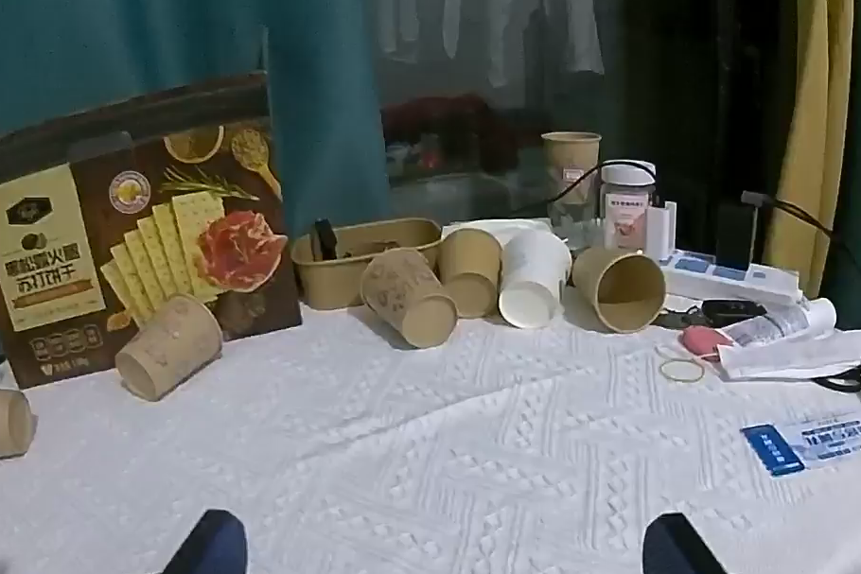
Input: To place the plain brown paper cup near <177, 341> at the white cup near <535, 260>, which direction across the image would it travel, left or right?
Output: right
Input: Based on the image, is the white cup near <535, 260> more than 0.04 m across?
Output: Yes.
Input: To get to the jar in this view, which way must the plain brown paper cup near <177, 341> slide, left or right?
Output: right
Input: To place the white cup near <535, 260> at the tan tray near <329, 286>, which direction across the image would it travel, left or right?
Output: left
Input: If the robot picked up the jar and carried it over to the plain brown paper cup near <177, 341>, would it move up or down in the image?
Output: down
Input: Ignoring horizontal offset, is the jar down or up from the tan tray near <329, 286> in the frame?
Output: up
